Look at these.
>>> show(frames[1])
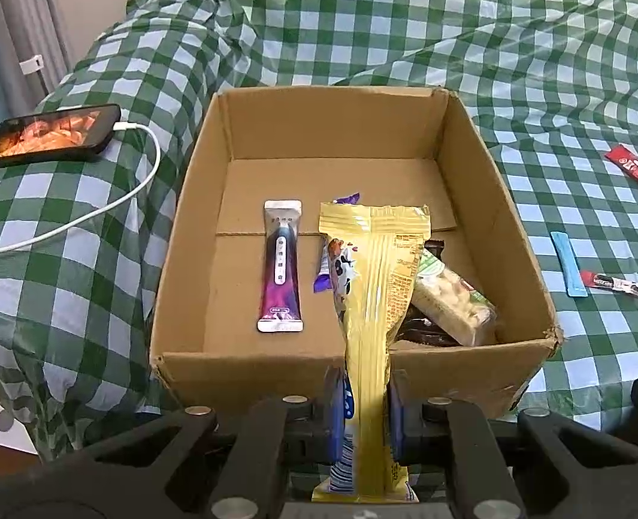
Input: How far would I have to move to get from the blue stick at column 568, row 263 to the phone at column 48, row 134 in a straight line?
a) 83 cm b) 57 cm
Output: b
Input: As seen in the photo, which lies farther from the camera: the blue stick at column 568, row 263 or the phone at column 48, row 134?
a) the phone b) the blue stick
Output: b
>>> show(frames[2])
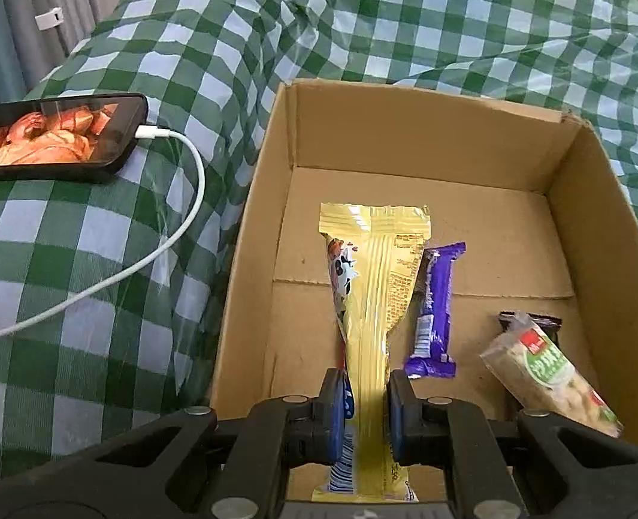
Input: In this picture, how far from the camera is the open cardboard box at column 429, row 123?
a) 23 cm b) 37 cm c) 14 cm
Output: b
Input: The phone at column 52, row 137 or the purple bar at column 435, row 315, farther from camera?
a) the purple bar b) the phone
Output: a
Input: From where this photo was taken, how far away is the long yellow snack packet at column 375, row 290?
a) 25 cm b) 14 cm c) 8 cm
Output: b
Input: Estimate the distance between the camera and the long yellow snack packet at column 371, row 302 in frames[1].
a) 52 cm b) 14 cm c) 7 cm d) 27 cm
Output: b
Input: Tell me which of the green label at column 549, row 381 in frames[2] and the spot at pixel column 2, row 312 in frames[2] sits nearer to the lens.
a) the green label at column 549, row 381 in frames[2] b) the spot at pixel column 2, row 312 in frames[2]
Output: b
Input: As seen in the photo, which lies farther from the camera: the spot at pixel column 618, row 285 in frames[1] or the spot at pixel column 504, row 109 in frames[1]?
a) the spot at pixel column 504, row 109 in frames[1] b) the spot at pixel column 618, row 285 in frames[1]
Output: a
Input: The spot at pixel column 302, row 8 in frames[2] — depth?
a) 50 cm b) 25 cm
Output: a
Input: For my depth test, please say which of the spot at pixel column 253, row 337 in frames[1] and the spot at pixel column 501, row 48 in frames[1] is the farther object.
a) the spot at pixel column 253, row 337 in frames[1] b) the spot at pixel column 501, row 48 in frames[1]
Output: b
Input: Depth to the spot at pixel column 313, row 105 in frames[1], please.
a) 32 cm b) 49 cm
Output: b
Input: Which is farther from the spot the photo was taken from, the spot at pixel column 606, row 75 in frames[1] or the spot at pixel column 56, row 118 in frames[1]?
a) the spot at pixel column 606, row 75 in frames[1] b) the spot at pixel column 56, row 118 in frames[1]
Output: a
